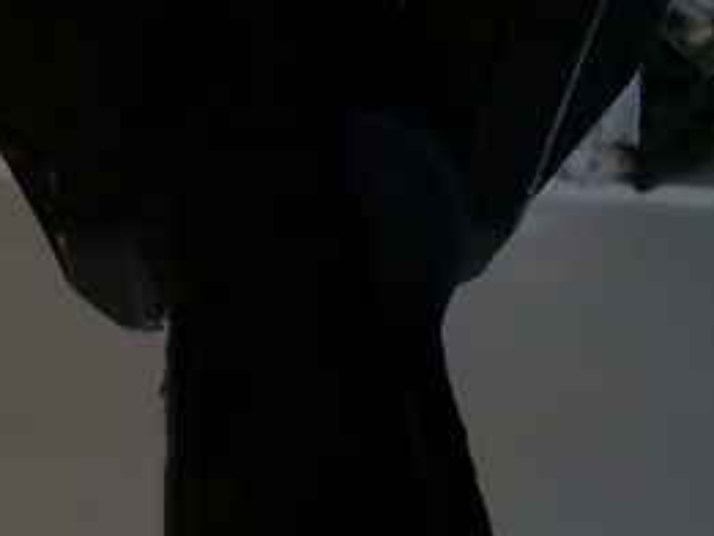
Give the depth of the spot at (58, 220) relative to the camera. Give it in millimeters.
76 mm.

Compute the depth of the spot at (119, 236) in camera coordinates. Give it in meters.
0.078 m.

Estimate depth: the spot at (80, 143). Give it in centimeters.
7.2 cm.

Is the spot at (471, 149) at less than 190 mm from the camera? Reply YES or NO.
YES.

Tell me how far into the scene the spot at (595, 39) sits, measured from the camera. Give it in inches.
2.9 in.

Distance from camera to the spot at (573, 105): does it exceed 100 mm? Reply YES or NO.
NO.

